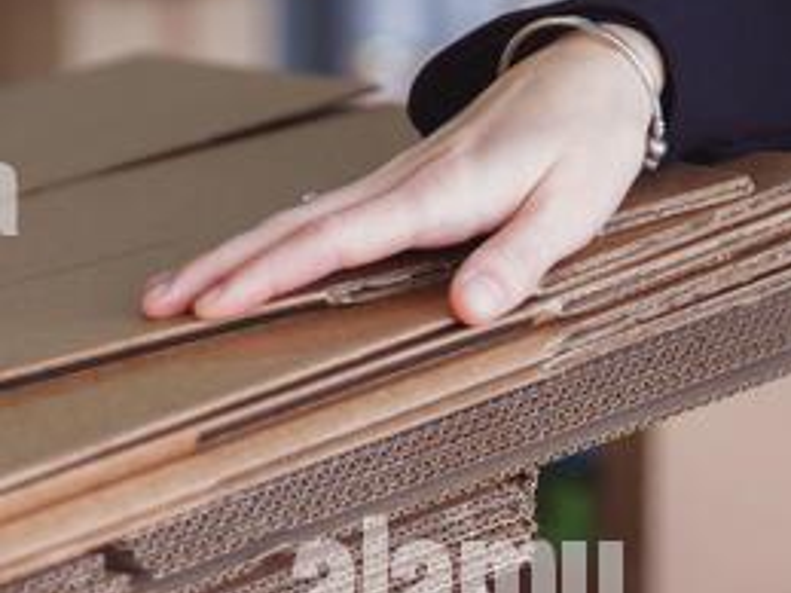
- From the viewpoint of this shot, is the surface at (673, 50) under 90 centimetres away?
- No.
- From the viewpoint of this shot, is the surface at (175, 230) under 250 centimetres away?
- Yes.
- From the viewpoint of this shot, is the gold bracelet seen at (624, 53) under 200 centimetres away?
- Yes.
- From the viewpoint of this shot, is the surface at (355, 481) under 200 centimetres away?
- Yes.
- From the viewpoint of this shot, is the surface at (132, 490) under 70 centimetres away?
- No.
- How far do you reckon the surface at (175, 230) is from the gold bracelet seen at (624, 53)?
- Roughly 6.6 inches.
